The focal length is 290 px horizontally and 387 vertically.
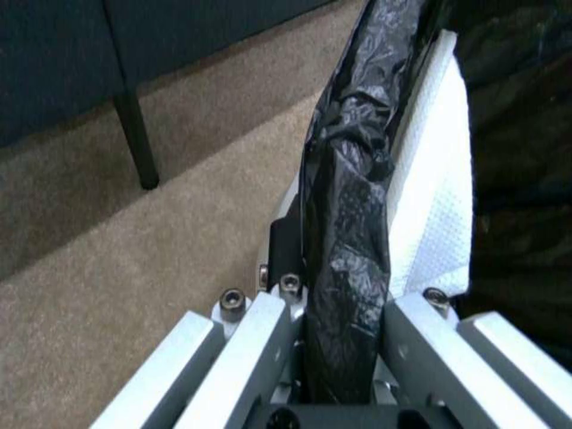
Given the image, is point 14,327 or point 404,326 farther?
point 14,327

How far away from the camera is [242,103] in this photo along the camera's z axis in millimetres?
537

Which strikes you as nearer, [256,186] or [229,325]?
[229,325]

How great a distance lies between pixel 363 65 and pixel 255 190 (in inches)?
15.34

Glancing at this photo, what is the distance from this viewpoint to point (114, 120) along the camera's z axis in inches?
18.16

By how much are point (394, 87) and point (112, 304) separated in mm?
409

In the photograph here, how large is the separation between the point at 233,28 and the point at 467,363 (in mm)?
308

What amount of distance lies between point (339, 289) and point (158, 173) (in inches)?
16.91

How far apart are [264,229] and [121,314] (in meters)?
0.223

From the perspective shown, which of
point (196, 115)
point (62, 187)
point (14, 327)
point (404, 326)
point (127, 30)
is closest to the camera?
point (404, 326)

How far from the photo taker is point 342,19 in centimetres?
68.5

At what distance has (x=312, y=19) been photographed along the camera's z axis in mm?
665

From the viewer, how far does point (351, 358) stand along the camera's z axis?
0.090m

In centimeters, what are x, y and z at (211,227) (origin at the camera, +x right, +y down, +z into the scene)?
(-11.4, 1.7, 45.2)

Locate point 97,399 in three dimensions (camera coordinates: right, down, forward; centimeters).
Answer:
(-23.0, 17.2, 35.1)

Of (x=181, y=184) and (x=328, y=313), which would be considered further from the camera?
(x=181, y=184)

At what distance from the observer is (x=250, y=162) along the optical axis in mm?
505

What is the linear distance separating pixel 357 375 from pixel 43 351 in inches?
16.67

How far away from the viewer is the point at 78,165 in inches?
16.81

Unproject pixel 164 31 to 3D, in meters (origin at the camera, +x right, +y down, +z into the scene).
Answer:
(-0.107, -0.123, 0.257)

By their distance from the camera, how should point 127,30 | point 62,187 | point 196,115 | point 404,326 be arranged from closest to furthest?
point 404,326 < point 127,30 < point 62,187 < point 196,115

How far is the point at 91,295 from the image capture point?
383 millimetres

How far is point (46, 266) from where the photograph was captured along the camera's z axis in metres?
0.379
